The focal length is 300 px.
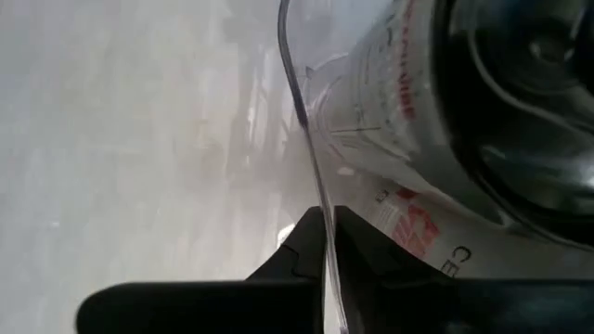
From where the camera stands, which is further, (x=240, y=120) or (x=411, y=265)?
(x=240, y=120)

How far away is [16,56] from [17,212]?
4.29 inches

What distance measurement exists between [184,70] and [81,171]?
0.334 ft

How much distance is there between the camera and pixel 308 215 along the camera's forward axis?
0.097 meters

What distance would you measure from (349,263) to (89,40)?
0.231 m

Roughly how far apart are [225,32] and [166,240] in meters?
0.151

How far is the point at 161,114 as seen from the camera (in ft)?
0.679

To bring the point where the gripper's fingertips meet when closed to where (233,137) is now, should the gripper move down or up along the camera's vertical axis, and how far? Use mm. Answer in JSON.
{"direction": "up", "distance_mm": 39}

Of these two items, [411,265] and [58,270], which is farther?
[58,270]

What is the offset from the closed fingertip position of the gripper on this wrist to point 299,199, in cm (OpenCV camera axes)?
(-1.3, 0.4, 10.1)

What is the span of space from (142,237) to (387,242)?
0.638 feet

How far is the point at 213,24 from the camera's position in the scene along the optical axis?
0.203 metres

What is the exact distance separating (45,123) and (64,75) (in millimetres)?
36

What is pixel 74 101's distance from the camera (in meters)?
0.207

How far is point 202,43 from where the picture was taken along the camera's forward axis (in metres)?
0.204

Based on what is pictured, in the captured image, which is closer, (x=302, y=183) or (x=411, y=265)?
(x=411, y=265)

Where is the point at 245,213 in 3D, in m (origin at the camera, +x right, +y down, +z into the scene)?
(-0.040, 0.032, 0.211)

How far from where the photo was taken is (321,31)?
0.674 feet

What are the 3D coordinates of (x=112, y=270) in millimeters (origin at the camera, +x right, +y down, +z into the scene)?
(-136, 74, 213)

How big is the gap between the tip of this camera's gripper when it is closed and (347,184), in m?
0.098

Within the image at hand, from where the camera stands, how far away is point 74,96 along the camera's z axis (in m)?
0.206

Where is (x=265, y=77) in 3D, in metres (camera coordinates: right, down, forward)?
(-0.025, -0.061, 0.205)

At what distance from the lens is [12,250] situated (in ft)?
0.698

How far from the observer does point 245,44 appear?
20.4 cm

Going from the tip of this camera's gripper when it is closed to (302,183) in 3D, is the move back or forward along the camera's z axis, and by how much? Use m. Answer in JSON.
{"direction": "forward", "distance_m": 0.100}
